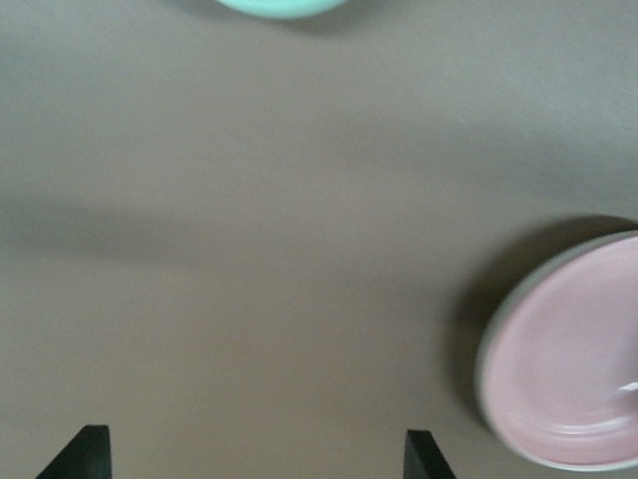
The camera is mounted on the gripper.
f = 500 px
Please report the distance between the lens and the point at <180, 37>. (in cm)
Answer: Around 30.0 cm
In this image, is the point at <228, 83> over 13 cm away from the camera? Answer yes or no.
Answer: Yes
Quick one: depth of the point at <380, 133>? (in cm)
Answer: Around 32.4 cm
How far into the scene is the point at <216, 52>, counting from the camera? (in cm)
Answer: Around 30.4 cm
Measure how far the point at <228, 83> and the point at <504, 28> are from each other. (in cm)
Answer: Around 16.9 cm
What's the z-distance of the point at <504, 28> from the camera? (in cm)
Answer: Around 31.0 cm
I need the actual distance from the point at <216, 52> to the point at <180, 37>, not the on-screen one. (in cm)
Answer: Around 2.3 cm
Work out how far the point at <290, 140> is from the camera's viewpoint. (in cm)
Answer: Around 32.2 cm
